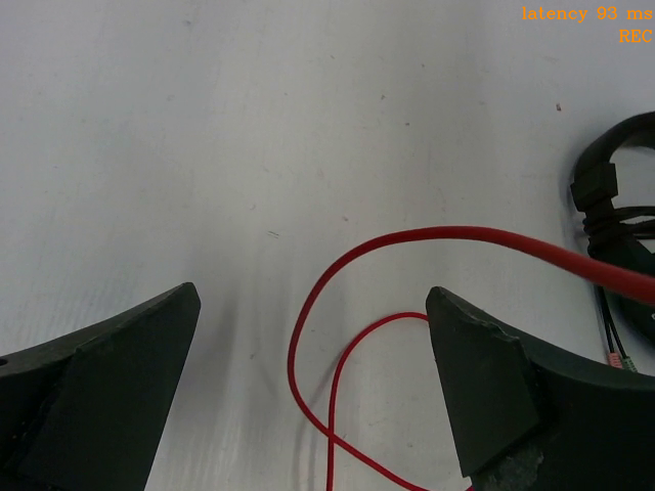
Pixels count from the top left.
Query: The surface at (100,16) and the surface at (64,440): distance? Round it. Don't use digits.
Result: Ten inches
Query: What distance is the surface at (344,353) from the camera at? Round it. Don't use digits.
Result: Nine inches
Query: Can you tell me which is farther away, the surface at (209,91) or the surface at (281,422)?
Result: The surface at (209,91)
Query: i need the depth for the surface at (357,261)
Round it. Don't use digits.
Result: Nine inches
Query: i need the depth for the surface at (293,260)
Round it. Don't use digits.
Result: Nine inches
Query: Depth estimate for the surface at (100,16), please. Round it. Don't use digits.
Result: Nine inches
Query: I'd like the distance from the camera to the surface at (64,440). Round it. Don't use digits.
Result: Three inches
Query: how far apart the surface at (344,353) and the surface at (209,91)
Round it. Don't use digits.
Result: Seven inches
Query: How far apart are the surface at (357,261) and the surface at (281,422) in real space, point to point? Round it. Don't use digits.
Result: Four inches
